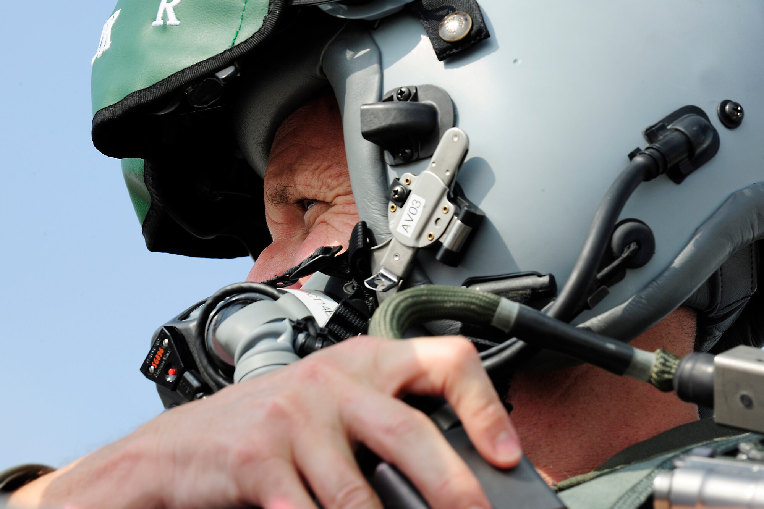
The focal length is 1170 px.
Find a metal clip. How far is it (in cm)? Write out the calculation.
Pixel: (421, 210)
Edge pixels: (382, 291), (463, 131)
Span in the image = √((463 - 382)² + (291 - 131)²) = 179 px
Real span ≈ 9.8 cm
Depth = focal length · real span / span in the image = 1170 · 9.8 / 179 = 64.1 cm
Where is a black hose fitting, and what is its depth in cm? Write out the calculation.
Pixel: (681, 143)
Edge pixels: (646, 179), (708, 119)
Span in the image = √((708 - 646)² + (179 - 119)²) = 86 px
Real span ≈ 4.7 cm
Depth = focal length · real span / span in the image = 1170 · 4.7 / 86 = 63.9 cm
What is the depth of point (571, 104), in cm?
63.1
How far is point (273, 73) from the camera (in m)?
0.785
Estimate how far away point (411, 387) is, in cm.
47.2
